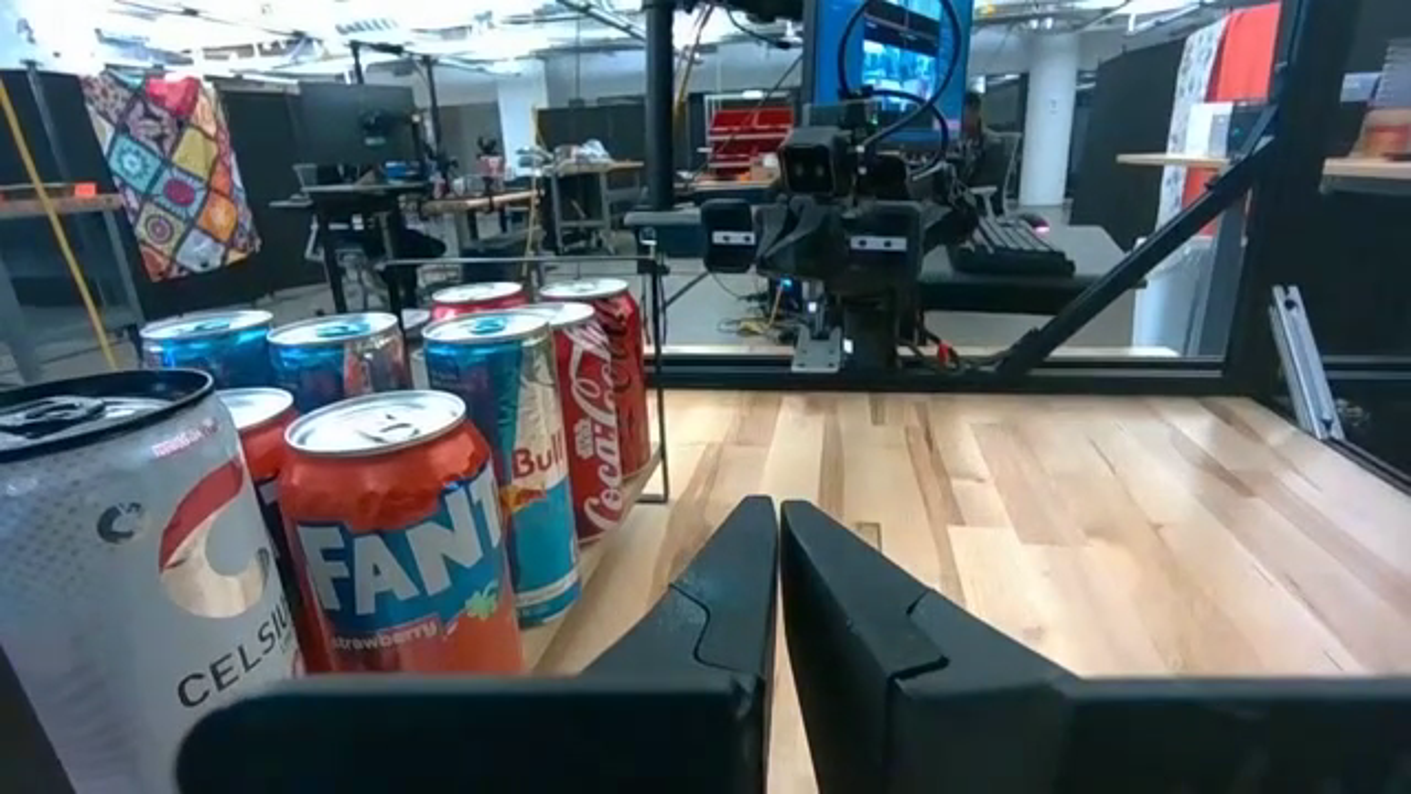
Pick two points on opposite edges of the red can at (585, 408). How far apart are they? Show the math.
Real size ≈ 13.2 cm
Edges: (561, 302), (612, 528)
Size in pixels = √((612 − 561)² + (528 − 302)²) = 232 px
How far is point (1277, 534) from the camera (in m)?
0.453
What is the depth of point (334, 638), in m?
0.218
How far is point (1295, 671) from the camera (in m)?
0.339
